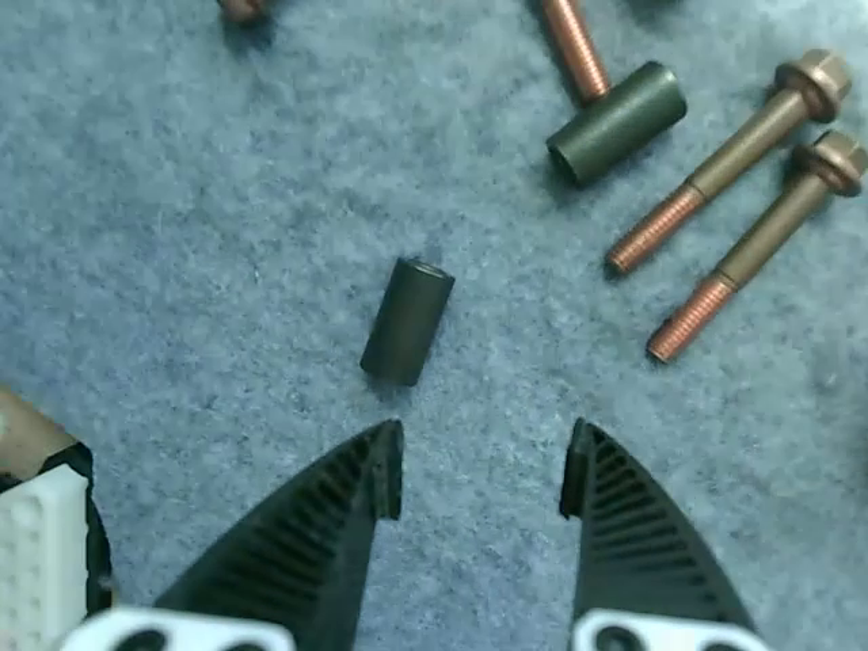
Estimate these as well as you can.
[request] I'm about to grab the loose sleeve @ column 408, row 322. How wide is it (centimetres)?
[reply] 1.7 centimetres
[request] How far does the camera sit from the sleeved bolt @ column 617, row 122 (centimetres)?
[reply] 16.0 centimetres
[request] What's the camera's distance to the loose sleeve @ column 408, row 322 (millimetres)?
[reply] 171 millimetres
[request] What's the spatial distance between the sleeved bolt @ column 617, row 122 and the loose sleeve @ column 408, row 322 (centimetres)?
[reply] 7.6 centimetres
